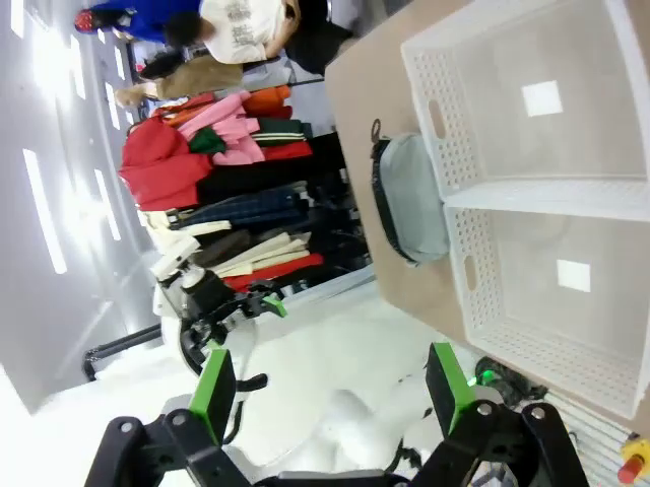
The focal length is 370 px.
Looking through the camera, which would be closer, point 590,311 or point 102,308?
point 590,311

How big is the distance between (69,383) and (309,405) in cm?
180.3

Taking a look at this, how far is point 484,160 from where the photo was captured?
45.5 centimetres

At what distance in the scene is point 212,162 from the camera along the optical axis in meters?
1.66

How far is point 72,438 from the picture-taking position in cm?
153.7

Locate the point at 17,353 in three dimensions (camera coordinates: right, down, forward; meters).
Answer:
(-1.856, 0.627, 1.588)

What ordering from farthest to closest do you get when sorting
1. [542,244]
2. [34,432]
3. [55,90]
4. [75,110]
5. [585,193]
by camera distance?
1. [75,110]
2. [55,90]
3. [34,432]
4. [542,244]
5. [585,193]

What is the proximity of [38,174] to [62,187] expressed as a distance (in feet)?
2.03

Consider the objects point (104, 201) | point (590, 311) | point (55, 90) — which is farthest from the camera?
point (104, 201)

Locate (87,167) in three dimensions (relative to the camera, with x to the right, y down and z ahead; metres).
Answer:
(-3.334, -1.139, 4.323)

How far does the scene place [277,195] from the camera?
6.022 ft

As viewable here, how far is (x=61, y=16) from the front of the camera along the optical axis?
354.4 cm

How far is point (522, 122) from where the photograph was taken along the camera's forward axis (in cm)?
37.2

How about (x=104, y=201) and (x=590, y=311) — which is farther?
(x=104, y=201)

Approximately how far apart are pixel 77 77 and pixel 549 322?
6.23m

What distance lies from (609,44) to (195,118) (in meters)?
1.67

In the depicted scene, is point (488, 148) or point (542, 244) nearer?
point (542, 244)

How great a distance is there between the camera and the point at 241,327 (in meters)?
0.56

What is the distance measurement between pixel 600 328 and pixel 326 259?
2250mm

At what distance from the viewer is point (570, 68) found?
0.28m

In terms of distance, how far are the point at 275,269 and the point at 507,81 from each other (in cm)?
174.2

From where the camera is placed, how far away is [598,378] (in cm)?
31.9

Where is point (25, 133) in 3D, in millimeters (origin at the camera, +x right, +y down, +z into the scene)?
(-2740, -1058, 2432)
